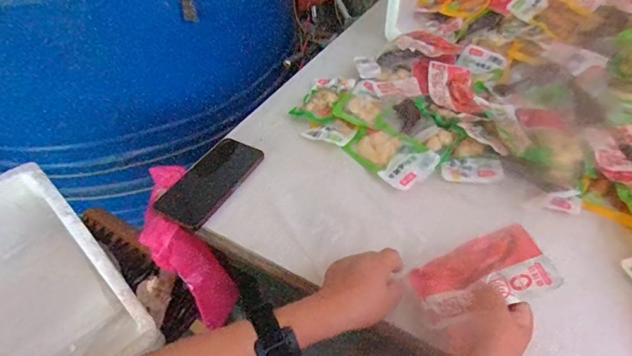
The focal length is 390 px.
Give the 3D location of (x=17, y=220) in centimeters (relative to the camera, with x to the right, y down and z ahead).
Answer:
(-47.3, 6.8, 61.4)

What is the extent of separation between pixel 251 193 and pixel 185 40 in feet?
1.432

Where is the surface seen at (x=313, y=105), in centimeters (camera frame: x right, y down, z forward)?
(-0.5, -12.5, 66.3)

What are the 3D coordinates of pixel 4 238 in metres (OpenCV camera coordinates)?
(-0.493, 0.096, 0.611)

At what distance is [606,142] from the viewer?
0.555m

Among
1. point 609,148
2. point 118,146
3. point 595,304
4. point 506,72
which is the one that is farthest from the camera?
point 118,146

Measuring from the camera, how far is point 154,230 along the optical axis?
1.628ft

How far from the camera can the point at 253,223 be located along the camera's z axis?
0.507 metres

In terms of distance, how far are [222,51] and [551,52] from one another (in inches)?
25.69

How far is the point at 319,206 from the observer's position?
20.40 inches

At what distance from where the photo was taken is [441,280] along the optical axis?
1.340 feet

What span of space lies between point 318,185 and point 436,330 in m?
0.242

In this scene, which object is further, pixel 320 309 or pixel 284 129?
pixel 284 129

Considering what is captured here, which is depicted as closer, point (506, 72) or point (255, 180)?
point (255, 180)

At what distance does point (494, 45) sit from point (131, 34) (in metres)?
0.680

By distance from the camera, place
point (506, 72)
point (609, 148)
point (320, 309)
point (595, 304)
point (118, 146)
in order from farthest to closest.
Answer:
point (118, 146) > point (506, 72) > point (609, 148) > point (595, 304) > point (320, 309)

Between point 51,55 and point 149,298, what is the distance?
44.7 cm

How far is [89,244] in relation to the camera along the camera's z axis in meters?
0.555

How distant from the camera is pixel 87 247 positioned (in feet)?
1.807

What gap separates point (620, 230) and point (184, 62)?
2.671 feet

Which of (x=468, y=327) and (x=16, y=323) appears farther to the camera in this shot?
(x=16, y=323)

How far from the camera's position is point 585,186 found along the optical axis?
0.534 meters

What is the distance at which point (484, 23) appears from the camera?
728mm
